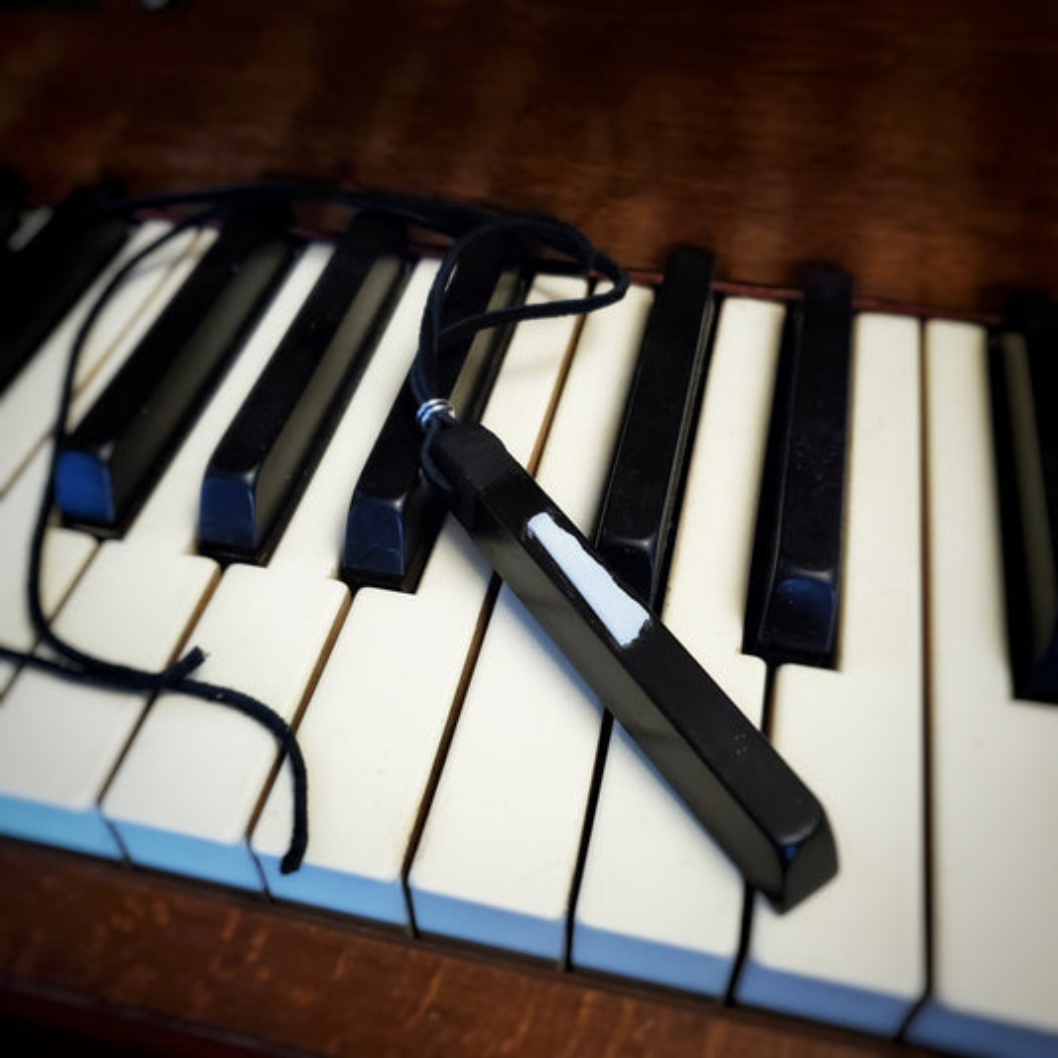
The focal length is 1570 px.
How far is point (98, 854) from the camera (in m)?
0.26
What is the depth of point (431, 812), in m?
0.24
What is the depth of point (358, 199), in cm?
32.1
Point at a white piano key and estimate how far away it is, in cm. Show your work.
Position in the image: (862, 731)
Endpoints: (838, 1023), (898, 320)
Apparent size = √((898 - 838)² + (1023 - 320)²) = 706 px
True size ≈ 11.1 cm
Distance = focal length × true size / apparent size = 1570 × 11.1 / 706 = 24.7 cm
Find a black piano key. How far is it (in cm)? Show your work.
Position in the image: (642, 671)
Endpoints: (439, 433), (816, 886)
Apparent size = √((816 - 439)² + (886 - 433)²) = 589 px
True size ≈ 9.1 cm
Distance = focal length × true size / apparent size = 1570 × 9.1 / 589 = 24.3 cm
